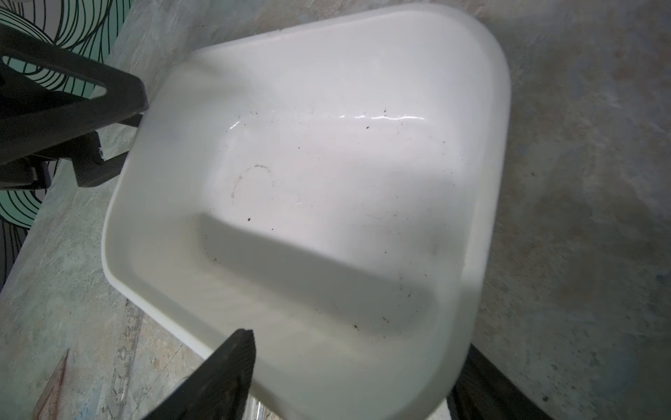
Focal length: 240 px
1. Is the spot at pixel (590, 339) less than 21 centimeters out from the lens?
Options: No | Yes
Yes
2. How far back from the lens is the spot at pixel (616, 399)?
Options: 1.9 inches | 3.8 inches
3.8 inches
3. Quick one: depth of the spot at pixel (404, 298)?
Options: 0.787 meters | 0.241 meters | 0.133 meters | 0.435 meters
0.133 meters
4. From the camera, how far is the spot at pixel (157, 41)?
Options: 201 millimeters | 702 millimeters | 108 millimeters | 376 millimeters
376 millimeters
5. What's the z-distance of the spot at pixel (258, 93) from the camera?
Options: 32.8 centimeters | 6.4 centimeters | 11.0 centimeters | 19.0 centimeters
19.0 centimeters
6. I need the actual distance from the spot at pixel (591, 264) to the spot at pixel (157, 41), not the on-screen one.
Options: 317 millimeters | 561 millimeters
561 millimeters
